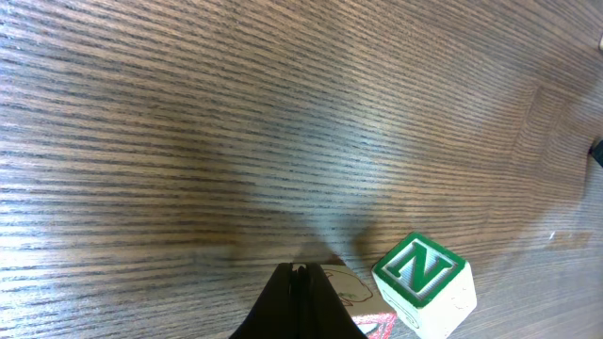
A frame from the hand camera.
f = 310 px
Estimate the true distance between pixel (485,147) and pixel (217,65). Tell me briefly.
Approximately 13.8 centimetres.
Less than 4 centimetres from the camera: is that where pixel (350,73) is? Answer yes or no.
no
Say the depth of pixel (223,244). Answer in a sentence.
It's about 9.9 centimetres away.
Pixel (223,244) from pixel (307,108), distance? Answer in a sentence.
It's about 5.2 centimetres.
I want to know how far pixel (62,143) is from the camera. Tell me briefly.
Somewhere near 7.2 centimetres.
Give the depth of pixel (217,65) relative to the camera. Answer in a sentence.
That's 8.3 centimetres.
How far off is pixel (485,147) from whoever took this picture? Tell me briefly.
Roughly 15.5 centimetres.
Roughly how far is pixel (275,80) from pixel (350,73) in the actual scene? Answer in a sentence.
My estimate is 2.8 centimetres.
